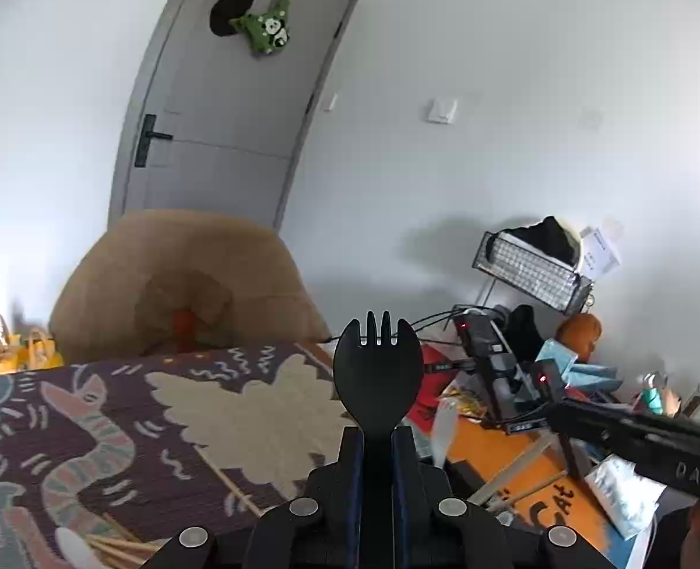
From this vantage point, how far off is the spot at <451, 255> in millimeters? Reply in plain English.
Approximately 1031 millimetres.
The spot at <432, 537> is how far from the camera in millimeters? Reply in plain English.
62 millimetres, roughly.
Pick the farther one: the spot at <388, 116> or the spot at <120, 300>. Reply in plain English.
That would be the spot at <388, 116>.
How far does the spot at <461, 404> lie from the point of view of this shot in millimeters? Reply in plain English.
Somewhere near 573 millimetres.
